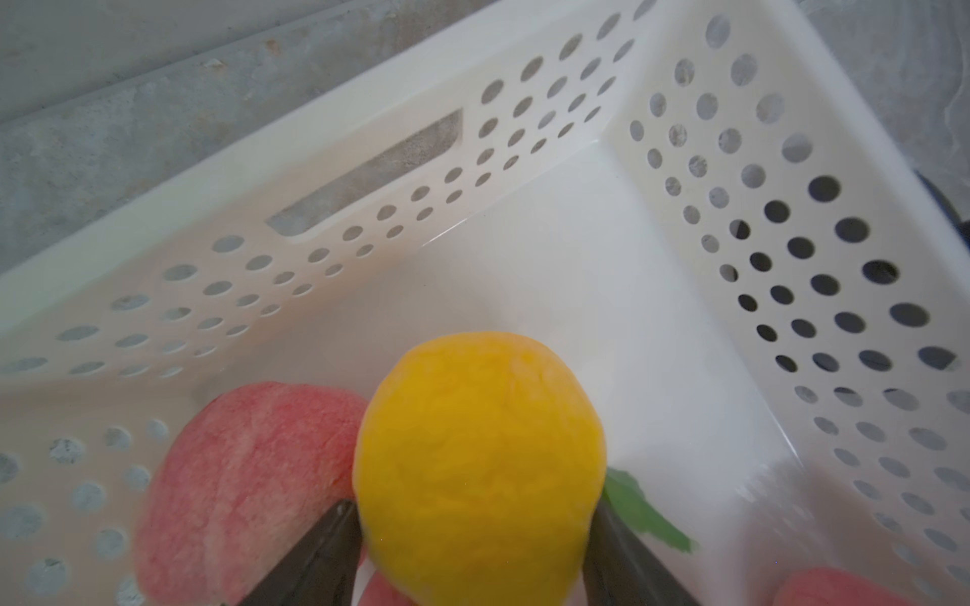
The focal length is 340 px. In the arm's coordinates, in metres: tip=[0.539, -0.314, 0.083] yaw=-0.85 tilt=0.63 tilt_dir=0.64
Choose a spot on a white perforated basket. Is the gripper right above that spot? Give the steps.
White perforated basket: pixel (695, 219)
Where the gripper would land: (466, 459)
Gap right in the image ≈ 0.096 m
Gap up in the image ≈ 0.094 m
Image right, in the arm's axes = (cos(yaw), sin(yaw)) = (cos(-0.85), sin(-0.85)) = (0.660, -0.751)
Image up, in the arm's axes = (-sin(yaw), cos(yaw)) = (0.751, 0.660)
Move = gap right · image right + gap up · image up = 0.096 · (0.660, -0.751) + 0.094 · (0.751, 0.660) = (0.134, -0.010) m
New position = tip + move = (0.539, -0.314) + (0.134, -0.010) = (0.673, -0.324) m
Distance to move = √(0.134² + (-0.010)²) = 0.134 m
Lined up (within 0.02 m)? 0.134 ≥ 0.02, so no
